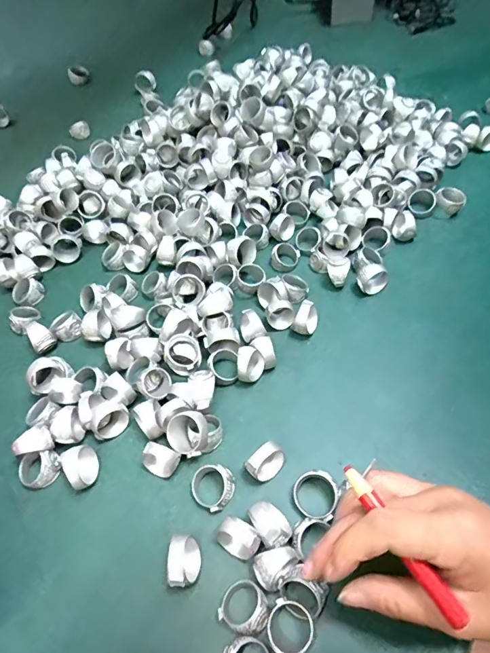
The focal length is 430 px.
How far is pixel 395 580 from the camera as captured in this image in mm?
198

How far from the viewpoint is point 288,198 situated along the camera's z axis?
0.44 metres

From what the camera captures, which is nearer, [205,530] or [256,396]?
[205,530]

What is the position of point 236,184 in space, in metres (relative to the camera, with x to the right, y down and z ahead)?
(-0.008, -0.140, 0.424)

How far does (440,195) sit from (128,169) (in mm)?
306

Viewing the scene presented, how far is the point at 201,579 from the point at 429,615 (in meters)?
0.13

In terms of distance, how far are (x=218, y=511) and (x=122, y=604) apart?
0.07 meters

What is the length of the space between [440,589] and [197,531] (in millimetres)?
141

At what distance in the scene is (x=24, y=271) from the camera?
38.9 centimetres

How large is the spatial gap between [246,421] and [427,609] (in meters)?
0.15

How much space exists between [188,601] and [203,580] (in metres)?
0.01

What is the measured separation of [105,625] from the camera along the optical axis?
9.60 inches

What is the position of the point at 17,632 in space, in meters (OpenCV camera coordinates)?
(-0.128, 0.172, 0.241)

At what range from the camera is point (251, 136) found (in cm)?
43.7

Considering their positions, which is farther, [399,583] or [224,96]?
[224,96]

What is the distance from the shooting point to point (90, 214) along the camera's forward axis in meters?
0.44

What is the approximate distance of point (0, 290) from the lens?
15.70 inches

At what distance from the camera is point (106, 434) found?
0.30 metres

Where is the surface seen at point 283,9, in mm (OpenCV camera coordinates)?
(65, -538, 730)

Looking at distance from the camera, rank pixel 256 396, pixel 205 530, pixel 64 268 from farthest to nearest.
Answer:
pixel 64 268 → pixel 256 396 → pixel 205 530

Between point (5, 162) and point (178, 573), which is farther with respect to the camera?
point (5, 162)

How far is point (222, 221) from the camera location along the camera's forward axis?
41.3cm

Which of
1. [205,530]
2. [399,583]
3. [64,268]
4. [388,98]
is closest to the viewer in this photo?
[399,583]
